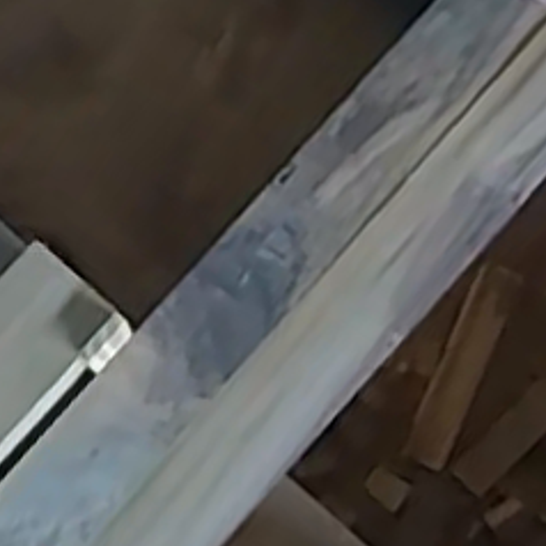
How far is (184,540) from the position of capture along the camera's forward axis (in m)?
0.49

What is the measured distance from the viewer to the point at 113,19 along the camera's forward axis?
55.43 inches

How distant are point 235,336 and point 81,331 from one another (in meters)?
0.06

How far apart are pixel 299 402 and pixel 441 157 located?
10.9 centimetres

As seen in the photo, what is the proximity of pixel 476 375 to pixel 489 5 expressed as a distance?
84.3 cm

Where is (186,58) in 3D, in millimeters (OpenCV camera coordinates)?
(-90, -222, 1383)

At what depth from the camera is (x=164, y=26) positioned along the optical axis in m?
1.40

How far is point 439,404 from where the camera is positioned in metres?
1.33

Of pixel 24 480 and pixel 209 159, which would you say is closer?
pixel 24 480

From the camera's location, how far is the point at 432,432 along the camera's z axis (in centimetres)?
132.1

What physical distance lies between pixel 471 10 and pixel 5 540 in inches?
10.65

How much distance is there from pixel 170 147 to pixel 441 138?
33.53 inches

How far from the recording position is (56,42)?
1397 millimetres

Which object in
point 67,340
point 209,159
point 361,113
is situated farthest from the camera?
point 209,159

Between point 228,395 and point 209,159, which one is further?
point 209,159

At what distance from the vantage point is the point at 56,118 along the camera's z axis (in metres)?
1.37

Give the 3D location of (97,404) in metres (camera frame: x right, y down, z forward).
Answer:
(-0.065, 0.049, 0.489)

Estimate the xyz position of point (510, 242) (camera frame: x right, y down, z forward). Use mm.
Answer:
(239, -31, 1366)

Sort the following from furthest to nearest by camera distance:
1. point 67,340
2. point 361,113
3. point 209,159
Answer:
point 209,159, point 361,113, point 67,340

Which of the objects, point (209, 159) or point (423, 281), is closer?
point (423, 281)

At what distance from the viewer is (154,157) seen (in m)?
1.35

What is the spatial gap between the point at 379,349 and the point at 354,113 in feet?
0.30

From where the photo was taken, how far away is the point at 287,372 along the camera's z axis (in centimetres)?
49.6
